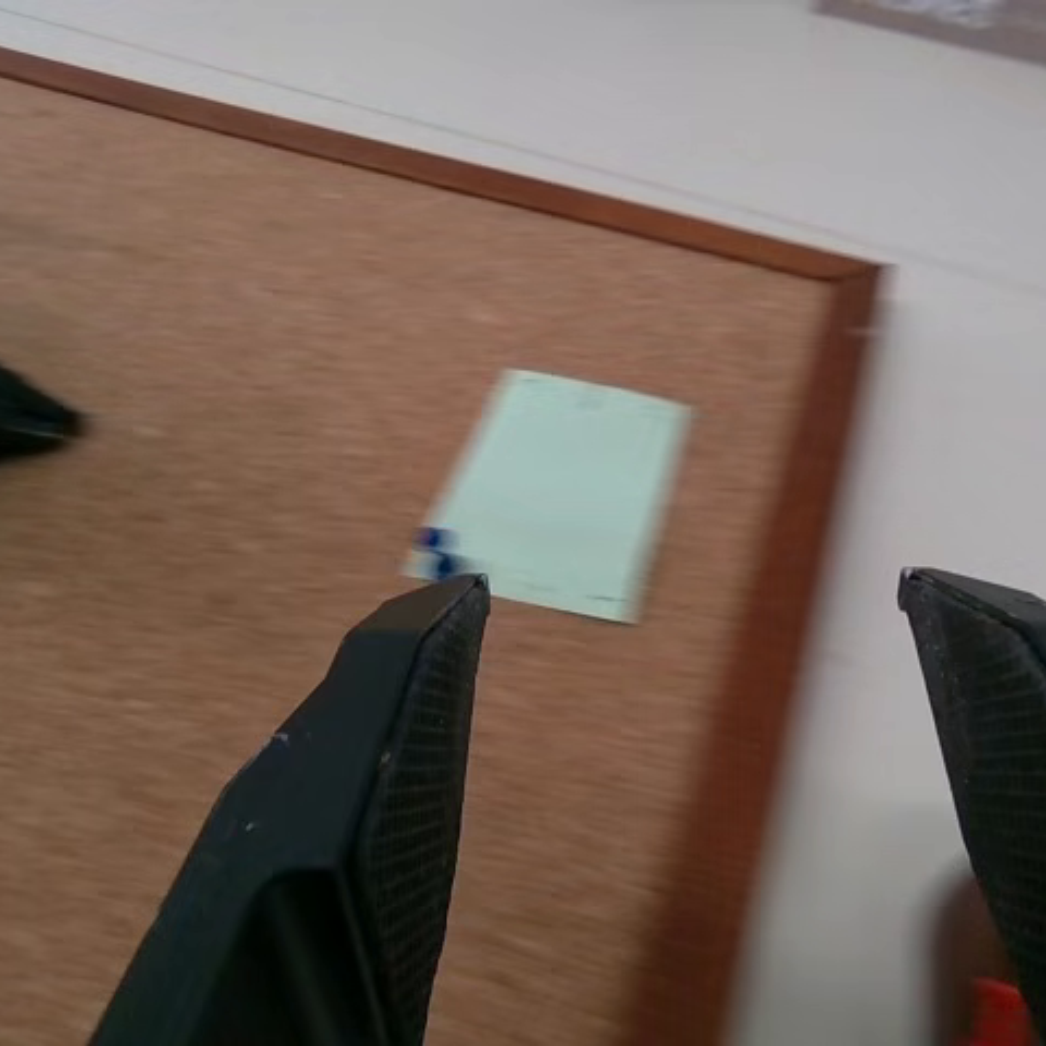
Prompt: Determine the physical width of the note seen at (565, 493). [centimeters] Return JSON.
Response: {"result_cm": 5.2}

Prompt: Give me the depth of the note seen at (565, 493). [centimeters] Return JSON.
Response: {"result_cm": 21.1}

